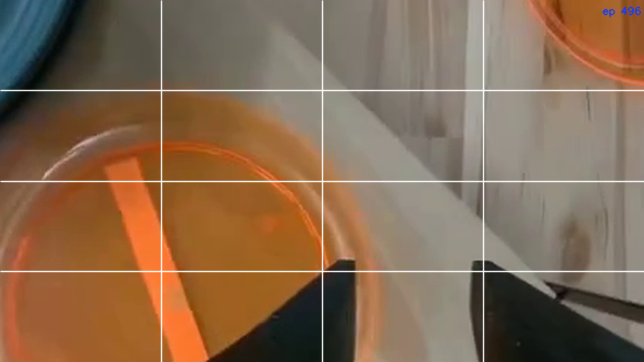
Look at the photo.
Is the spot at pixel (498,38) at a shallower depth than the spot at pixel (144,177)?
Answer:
no
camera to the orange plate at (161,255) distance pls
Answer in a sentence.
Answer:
The orange plate at (161,255) appears at a camera distance of 20.0 cm.
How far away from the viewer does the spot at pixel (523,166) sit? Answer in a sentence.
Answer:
The spot at pixel (523,166) appears at a camera distance of 25.8 cm.
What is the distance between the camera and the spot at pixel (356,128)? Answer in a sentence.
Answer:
The spot at pixel (356,128) appears at a camera distance of 20.9 cm.
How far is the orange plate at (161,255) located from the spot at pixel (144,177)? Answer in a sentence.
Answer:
In the real scene, the orange plate at (161,255) and the spot at pixel (144,177) are separated by 3.1 cm, point to point.
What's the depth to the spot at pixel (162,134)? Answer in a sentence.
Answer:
The scene depth at the spot at pixel (162,134) is 20.3 cm.
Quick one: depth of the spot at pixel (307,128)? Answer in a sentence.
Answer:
Measured from the camera, the spot at pixel (307,128) is 20.8 cm away.
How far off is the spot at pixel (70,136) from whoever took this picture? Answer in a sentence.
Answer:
Seen from the camera, the spot at pixel (70,136) lies at a depth of 20.0 cm.
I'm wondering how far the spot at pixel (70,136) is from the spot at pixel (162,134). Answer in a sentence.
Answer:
The vector from the spot at pixel (162,134) to the spot at pixel (70,136) has a length of 3.3 cm.
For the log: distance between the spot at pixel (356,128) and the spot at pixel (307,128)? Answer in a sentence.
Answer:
Measured in 3D, the distance from the spot at pixel (356,128) to the spot at pixel (307,128) is 2.0 cm.
